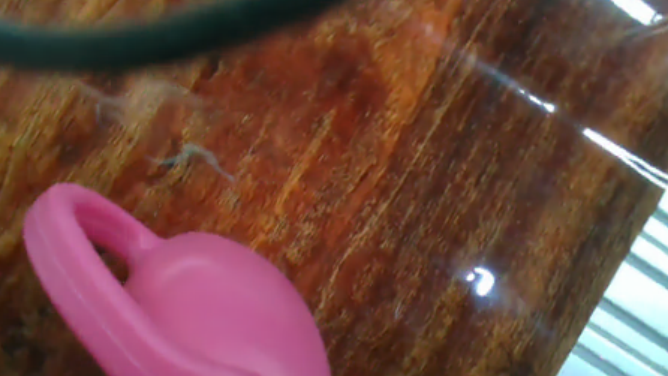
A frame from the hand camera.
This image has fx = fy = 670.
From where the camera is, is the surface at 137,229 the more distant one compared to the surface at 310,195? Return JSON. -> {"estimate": false}
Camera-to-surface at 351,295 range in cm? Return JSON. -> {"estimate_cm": 49.0}
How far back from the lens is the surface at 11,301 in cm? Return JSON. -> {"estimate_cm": 46.1}
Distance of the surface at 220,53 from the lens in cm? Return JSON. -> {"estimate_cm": 48.1}
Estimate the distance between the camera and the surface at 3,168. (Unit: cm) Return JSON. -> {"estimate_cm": 46.3}
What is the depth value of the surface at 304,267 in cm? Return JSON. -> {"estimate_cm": 48.6}
